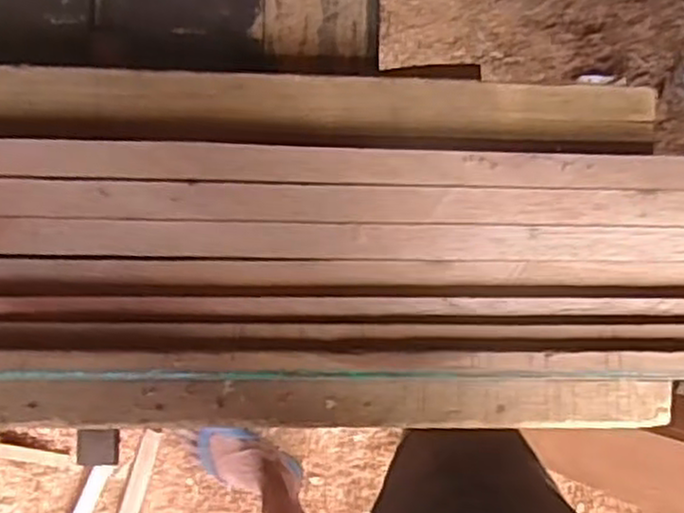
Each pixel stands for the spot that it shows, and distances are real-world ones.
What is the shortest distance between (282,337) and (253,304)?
29 millimetres

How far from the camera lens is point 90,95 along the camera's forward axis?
506 millimetres

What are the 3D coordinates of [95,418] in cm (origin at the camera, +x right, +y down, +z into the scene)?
(-16.2, 10.5, 48.7)

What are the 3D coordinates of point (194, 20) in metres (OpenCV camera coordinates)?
(-0.110, -0.176, 0.541)

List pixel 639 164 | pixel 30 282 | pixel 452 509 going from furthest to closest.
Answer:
pixel 452 509 → pixel 639 164 → pixel 30 282

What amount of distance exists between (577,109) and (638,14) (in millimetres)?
933

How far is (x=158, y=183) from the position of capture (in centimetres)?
50.2

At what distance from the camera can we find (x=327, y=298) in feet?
1.656

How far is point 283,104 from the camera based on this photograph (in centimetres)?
52.4

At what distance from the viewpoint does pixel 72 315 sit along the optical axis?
0.485 metres

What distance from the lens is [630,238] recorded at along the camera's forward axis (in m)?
0.541

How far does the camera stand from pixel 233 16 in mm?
543

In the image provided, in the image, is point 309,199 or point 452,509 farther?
point 452,509

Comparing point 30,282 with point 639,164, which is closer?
point 30,282

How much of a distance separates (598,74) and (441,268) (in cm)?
94.6

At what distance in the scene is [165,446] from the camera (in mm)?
1224

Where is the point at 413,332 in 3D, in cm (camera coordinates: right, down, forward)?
(4.7, 5.0, 51.0)

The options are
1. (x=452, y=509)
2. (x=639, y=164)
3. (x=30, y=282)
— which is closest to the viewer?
(x=30, y=282)

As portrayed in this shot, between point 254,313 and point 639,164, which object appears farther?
point 639,164

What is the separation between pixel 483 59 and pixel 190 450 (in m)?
0.837

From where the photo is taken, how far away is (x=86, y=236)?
49.4cm

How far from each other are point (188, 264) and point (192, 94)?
0.388 ft

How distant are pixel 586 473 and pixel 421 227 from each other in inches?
32.04
